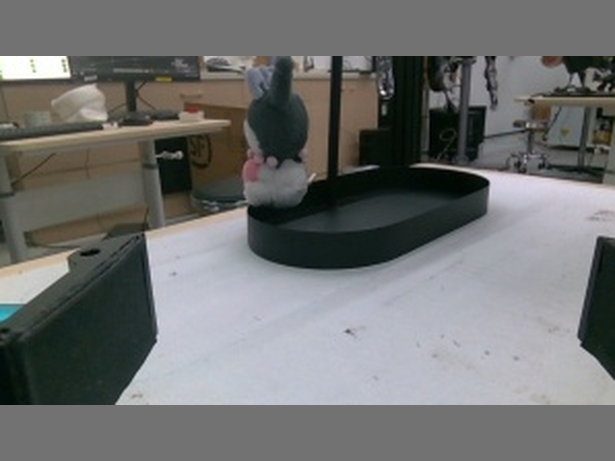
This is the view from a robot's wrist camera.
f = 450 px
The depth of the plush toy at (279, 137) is 0.37 m.
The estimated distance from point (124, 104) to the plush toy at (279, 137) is 2.00 m.
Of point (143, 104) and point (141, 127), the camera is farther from point (143, 104).
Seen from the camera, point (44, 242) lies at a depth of 2.35 m.
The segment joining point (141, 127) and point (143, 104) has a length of 0.65 m.
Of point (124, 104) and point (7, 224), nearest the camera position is point (7, 224).
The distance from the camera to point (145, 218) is 2.32 m.
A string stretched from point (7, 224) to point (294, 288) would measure 1.66 m.
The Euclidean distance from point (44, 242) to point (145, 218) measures 0.55 m.
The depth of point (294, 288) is 0.31 m.
